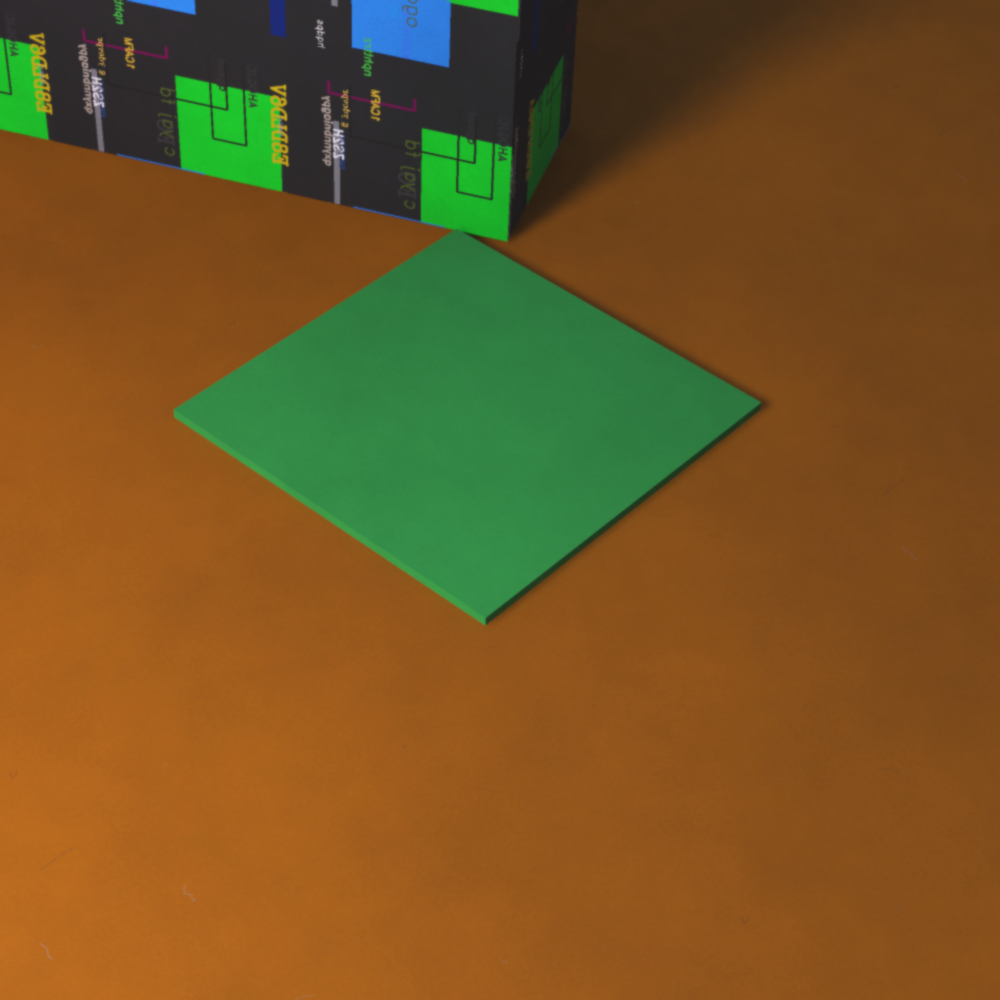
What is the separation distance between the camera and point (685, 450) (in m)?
0.60

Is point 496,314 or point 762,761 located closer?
point 762,761

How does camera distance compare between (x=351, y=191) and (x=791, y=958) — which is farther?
(x=351, y=191)

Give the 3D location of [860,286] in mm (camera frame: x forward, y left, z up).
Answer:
(658, -98, 58)

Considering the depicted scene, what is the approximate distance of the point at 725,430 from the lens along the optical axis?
609 mm

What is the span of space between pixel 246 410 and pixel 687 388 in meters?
0.11

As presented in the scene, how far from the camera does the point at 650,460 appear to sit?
0.60 m

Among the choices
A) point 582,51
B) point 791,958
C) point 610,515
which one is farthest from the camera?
point 582,51

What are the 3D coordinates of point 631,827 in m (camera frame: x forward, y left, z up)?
(0.518, -0.028, -0.070)

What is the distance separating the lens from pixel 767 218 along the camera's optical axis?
0.68m

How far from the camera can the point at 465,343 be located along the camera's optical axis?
2.068 ft

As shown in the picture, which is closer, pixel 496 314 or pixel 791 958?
pixel 791 958

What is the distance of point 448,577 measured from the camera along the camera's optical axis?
1.861 ft

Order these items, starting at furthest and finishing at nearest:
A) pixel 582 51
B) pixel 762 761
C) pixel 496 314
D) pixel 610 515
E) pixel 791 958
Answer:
1. pixel 582 51
2. pixel 496 314
3. pixel 610 515
4. pixel 762 761
5. pixel 791 958

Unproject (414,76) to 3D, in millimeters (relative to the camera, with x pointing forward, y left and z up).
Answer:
(639, 23, 112)

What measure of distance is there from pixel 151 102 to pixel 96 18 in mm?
28

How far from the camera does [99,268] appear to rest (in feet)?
2.14

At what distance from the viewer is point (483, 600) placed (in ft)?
1.84

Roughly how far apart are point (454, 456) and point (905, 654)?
122 millimetres

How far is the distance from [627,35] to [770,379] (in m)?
0.17

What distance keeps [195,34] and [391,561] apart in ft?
0.56

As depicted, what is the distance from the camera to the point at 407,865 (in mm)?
508
